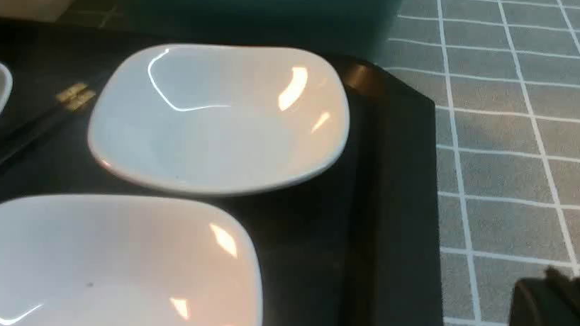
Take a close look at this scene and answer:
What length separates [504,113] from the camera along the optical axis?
0.399 meters

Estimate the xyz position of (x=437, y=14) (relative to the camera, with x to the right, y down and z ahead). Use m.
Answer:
(0.118, -0.119, 0.507)

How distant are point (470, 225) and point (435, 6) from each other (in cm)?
25.6

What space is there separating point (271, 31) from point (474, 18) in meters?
0.182

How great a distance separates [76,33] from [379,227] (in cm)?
26.9

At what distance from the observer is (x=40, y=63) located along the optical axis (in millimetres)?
416

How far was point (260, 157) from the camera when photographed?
345 mm

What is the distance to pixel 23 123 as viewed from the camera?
0.368 meters

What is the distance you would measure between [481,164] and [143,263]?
193 mm

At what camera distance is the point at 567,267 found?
0.979ft

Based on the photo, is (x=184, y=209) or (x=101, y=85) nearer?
(x=184, y=209)

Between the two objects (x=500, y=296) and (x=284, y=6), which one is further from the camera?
(x=284, y=6)

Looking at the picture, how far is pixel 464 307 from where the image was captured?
0.277 metres

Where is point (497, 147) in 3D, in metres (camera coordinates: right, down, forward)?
(0.121, -0.009, 0.371)

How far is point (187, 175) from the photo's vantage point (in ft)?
1.088

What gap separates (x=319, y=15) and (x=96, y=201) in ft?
0.632

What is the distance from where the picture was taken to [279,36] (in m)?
0.421

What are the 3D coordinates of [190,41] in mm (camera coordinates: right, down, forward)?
(-66, -81, 433)

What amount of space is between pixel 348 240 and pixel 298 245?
2.4cm

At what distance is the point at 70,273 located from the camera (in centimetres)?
27.2

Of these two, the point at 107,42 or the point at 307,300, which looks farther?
the point at 107,42
